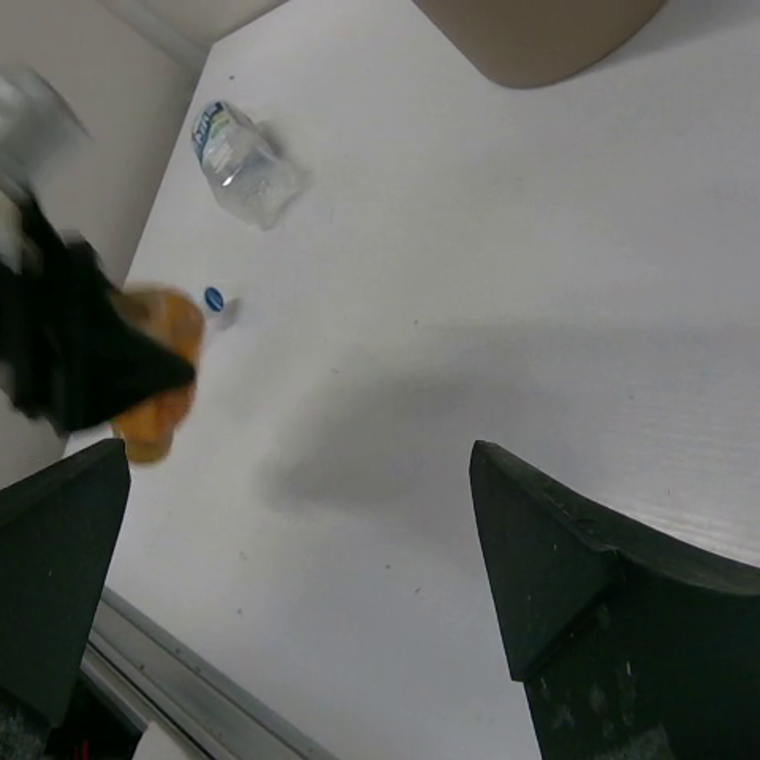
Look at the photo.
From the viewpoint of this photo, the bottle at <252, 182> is 60.8 cm away.
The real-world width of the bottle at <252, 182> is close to 7.2 cm.
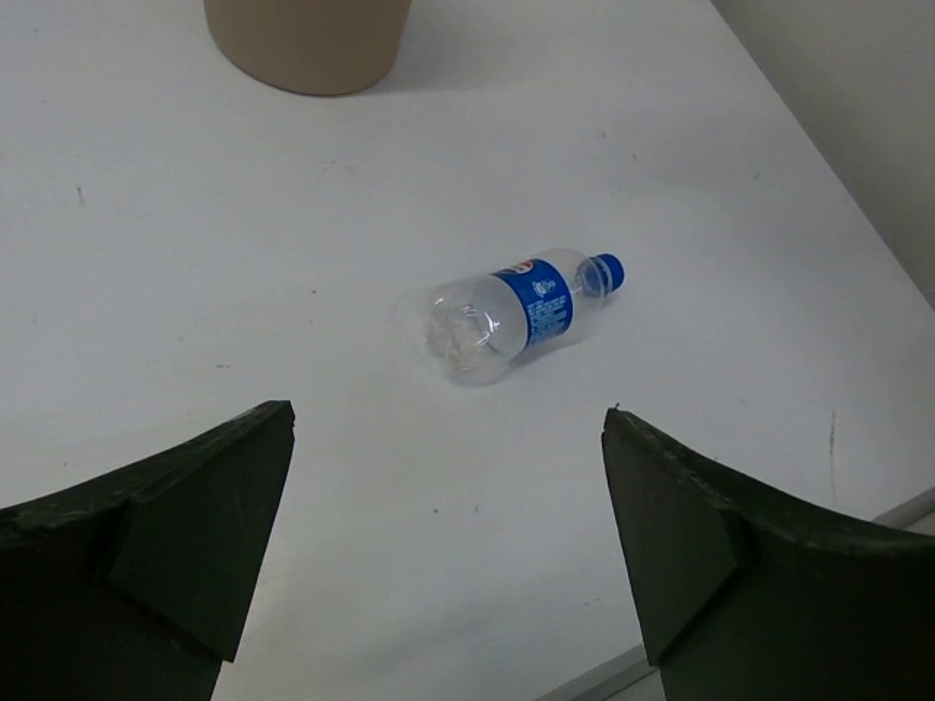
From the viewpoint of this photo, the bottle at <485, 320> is 36.0 cm away.
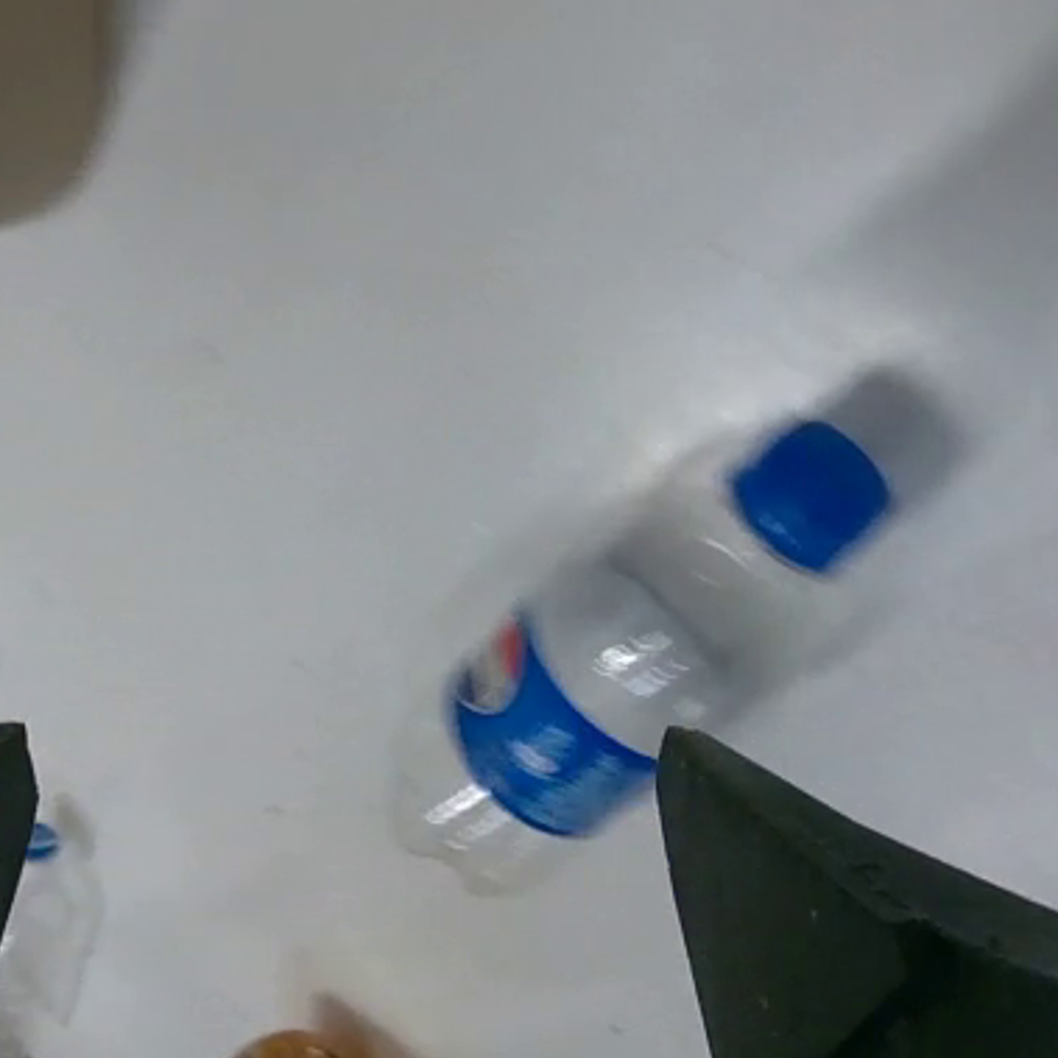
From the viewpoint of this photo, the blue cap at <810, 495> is 22.0 cm away.
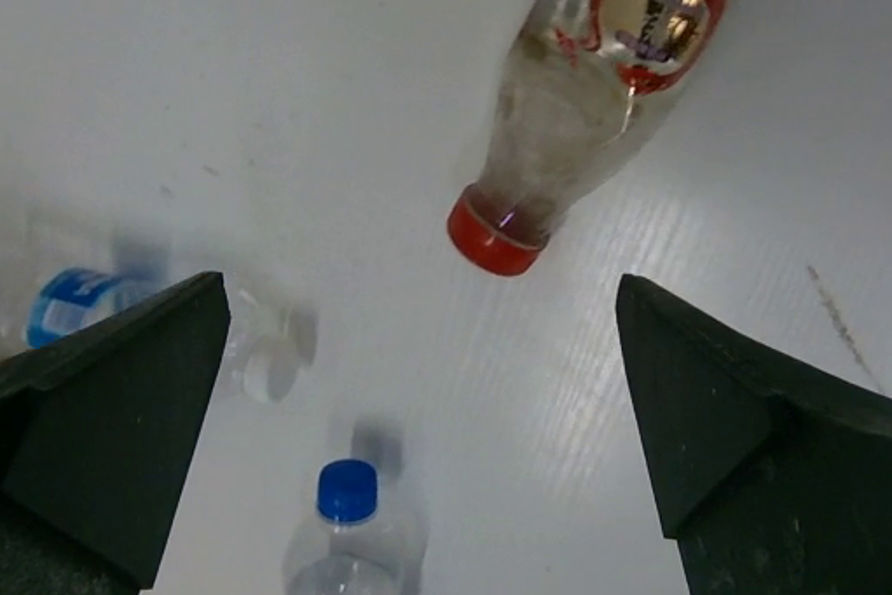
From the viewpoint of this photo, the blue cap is 33.5 cm away.
